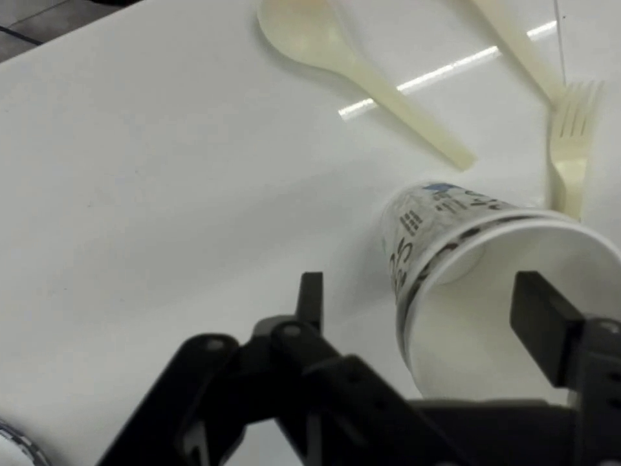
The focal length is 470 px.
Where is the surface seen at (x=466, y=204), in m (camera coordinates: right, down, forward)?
(0.070, -0.013, 0.210)

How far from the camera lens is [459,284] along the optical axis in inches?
11.14

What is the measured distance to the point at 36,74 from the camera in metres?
0.252

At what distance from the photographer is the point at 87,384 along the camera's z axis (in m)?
0.316

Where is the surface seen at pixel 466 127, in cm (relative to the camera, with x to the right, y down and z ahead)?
(9.2, -6.2, 27.5)

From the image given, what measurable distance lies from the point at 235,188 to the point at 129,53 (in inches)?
3.45

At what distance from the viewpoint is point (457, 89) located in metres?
0.267

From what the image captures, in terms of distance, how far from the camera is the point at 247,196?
0.281 m

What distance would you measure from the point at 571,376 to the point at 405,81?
0.614ft

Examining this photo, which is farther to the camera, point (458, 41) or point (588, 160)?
point (588, 160)

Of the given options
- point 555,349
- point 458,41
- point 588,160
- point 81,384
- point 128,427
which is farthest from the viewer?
point 81,384

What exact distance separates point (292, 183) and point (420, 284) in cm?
12.3

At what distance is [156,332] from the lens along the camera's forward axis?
0.307 metres

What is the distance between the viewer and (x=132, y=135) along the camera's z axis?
10.44 inches

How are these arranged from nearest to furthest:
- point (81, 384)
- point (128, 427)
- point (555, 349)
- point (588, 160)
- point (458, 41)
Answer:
point (128, 427), point (555, 349), point (458, 41), point (588, 160), point (81, 384)

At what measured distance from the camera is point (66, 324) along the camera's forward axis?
30.1cm

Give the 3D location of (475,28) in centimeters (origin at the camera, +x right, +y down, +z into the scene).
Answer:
(9.1, -11.2, 25.7)

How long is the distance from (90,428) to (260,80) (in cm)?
25.6

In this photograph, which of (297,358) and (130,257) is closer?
(297,358)

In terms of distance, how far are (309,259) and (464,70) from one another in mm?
143

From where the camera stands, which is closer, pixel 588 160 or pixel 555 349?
pixel 555 349

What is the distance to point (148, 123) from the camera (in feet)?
0.864

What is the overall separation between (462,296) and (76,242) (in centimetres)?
22.8
